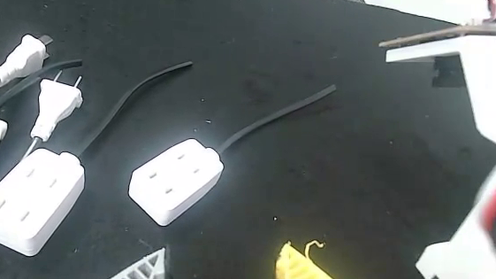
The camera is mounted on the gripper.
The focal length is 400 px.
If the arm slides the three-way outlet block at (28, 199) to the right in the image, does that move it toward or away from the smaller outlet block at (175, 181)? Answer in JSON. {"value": "toward"}
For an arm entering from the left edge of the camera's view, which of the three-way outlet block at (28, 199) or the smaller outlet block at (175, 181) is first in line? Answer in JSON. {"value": "the three-way outlet block"}
